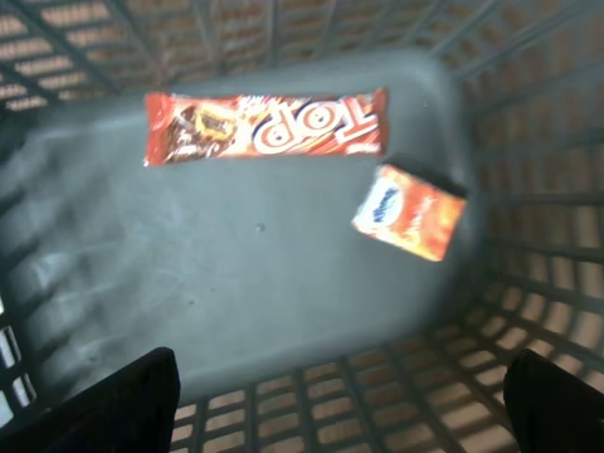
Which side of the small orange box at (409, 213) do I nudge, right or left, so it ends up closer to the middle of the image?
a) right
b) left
a)
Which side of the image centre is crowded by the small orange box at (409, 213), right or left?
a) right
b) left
a)
